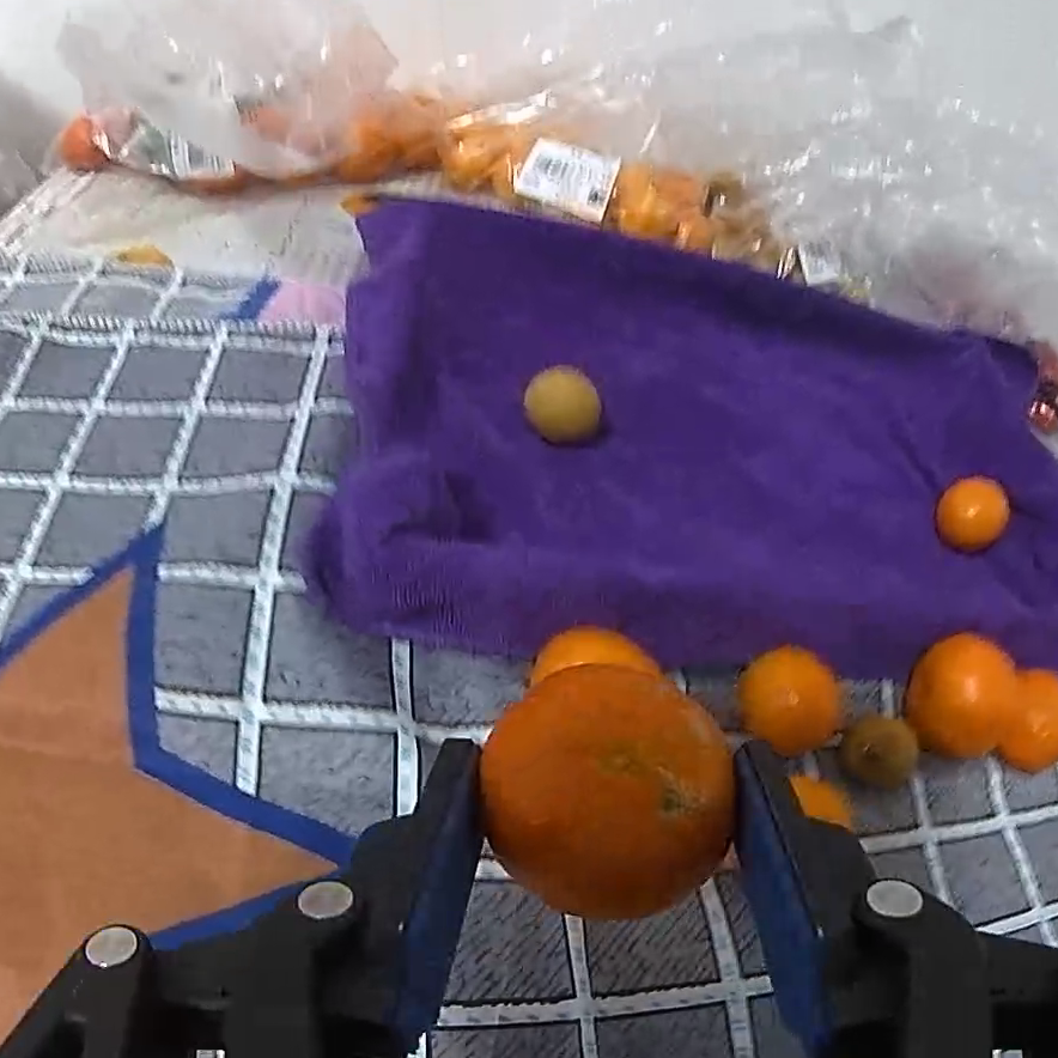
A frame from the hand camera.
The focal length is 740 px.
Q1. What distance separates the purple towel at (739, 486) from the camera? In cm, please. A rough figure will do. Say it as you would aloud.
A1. twenty-nine centimetres

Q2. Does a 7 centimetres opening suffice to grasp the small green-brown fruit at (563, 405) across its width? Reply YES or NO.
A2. YES

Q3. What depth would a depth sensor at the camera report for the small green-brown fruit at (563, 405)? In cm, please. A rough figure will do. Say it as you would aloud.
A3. twenty-five centimetres

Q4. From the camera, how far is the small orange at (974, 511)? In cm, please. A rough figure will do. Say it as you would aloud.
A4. thirty centimetres

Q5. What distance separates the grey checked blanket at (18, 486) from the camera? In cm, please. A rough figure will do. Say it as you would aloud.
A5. nineteen centimetres

